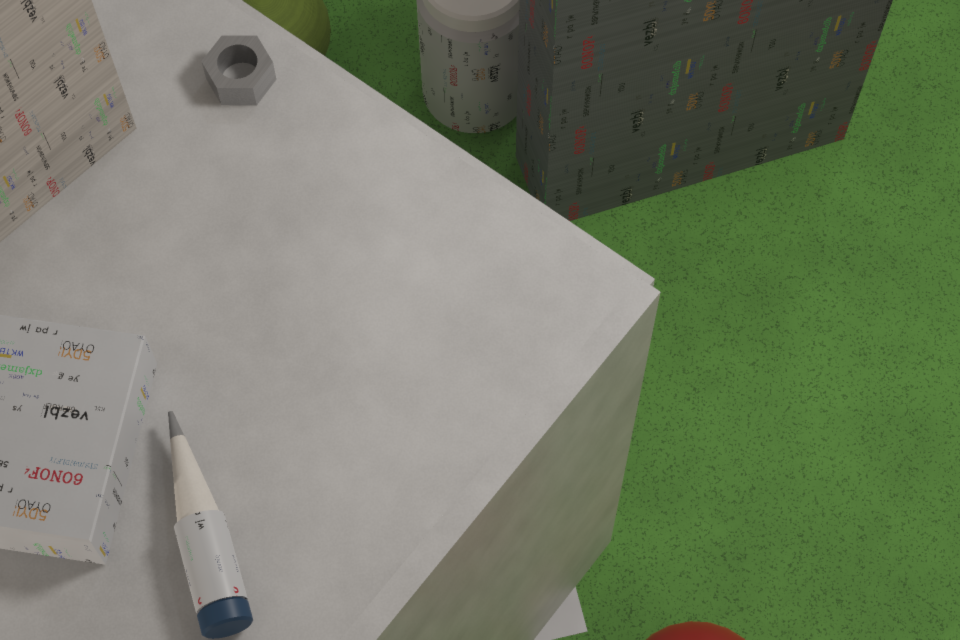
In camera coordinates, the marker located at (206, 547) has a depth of 0.633 m.
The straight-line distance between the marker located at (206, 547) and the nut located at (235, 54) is 0.219 m.
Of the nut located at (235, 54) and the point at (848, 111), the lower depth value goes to the nut located at (235, 54).
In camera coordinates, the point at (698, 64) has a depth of 0.953 m.
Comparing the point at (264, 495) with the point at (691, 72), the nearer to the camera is the point at (264, 495).
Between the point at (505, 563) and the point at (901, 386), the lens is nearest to the point at (505, 563).
